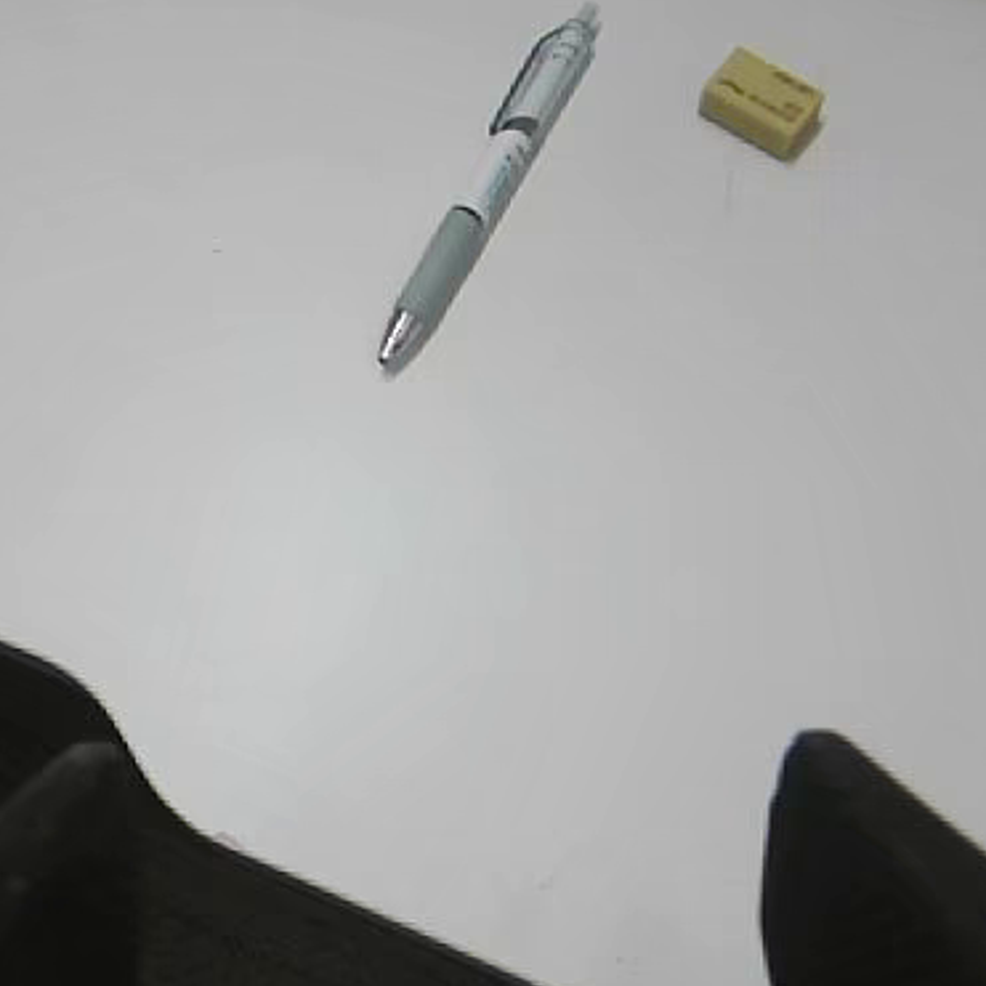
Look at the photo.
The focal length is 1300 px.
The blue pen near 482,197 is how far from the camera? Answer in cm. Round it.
38 centimeters.
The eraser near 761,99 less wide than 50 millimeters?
Yes.
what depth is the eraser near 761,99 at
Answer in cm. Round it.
40 centimeters.
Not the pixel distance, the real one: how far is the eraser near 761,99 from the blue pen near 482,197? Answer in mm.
92 millimeters.
